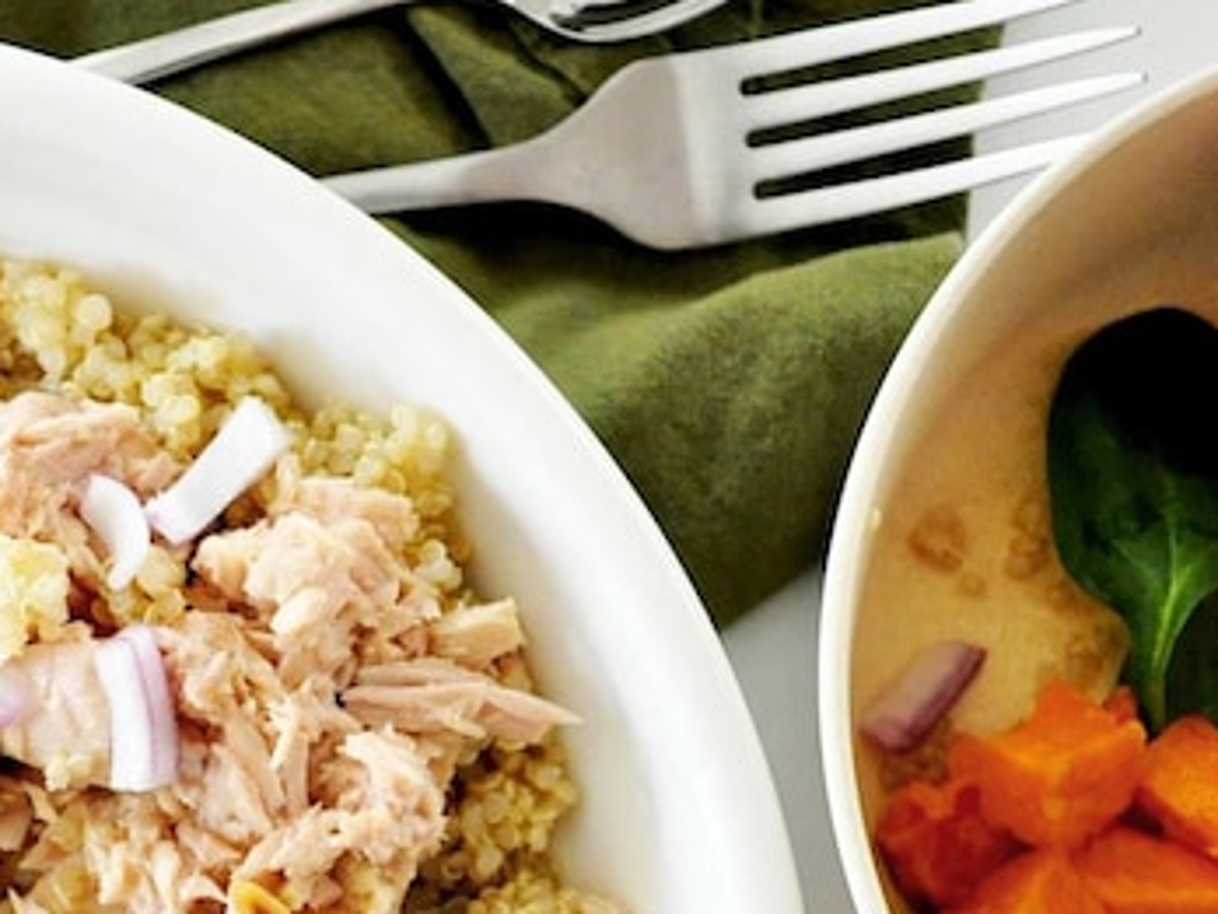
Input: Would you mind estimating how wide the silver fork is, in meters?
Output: 0.027 metres.
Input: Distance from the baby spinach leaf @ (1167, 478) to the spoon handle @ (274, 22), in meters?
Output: 0.140 metres.
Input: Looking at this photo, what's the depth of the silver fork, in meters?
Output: 0.446 metres.
